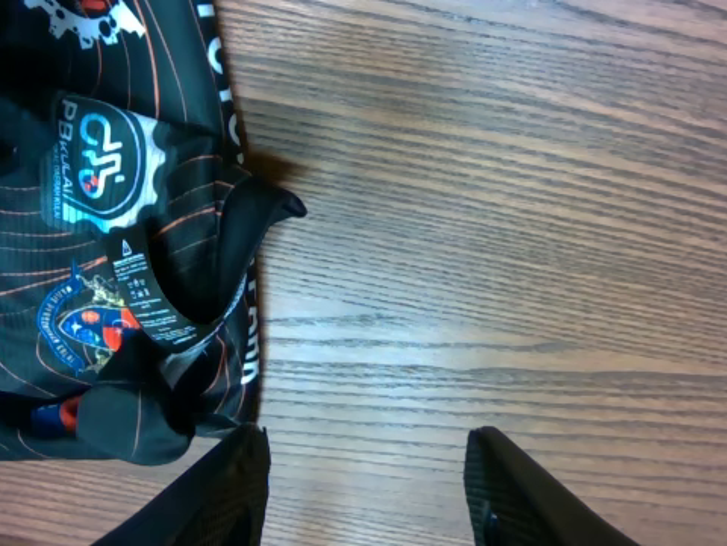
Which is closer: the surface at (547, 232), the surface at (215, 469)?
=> surface at (215, 469)
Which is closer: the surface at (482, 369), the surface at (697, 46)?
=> surface at (697, 46)
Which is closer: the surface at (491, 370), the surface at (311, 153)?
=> surface at (311, 153)
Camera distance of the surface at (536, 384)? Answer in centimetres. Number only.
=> 21.1
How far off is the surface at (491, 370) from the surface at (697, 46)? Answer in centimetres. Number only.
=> 13.8
